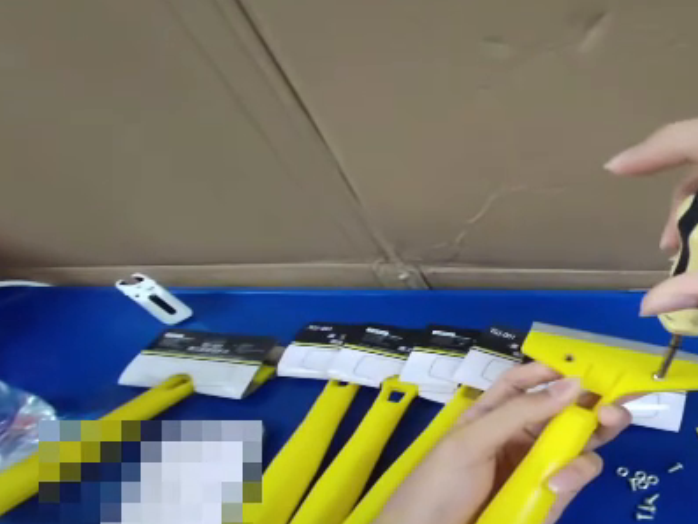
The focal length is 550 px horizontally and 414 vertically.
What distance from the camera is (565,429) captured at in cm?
24.2

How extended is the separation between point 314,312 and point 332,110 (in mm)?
267

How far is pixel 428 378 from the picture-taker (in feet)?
1.286

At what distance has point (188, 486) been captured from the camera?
44.3 centimetres

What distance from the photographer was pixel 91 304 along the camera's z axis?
687 millimetres

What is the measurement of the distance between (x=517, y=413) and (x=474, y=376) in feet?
0.431

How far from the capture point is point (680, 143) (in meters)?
0.124

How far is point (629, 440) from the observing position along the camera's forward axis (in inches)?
12.11

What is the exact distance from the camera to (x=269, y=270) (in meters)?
0.585

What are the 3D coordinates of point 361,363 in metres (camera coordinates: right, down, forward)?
(0.008, 0.100, 0.435)

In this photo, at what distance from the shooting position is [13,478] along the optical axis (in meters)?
0.444

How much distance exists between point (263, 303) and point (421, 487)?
37.8cm

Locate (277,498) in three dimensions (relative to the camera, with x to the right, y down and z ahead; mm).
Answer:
(-43, 191, 364)

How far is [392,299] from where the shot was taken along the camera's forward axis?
0.536m

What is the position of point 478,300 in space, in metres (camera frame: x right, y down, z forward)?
(0.111, 0.045, 0.502)
